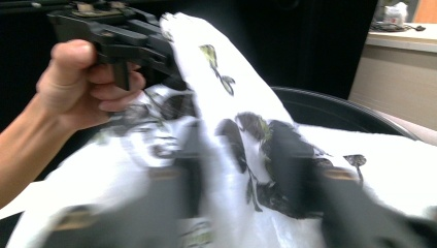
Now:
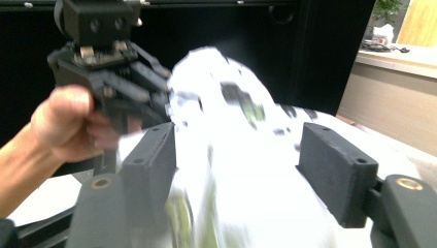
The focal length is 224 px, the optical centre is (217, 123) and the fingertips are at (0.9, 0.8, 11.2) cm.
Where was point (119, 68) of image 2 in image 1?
[116, 25]
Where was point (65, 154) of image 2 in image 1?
[72, 121]
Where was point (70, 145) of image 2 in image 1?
[76, 111]
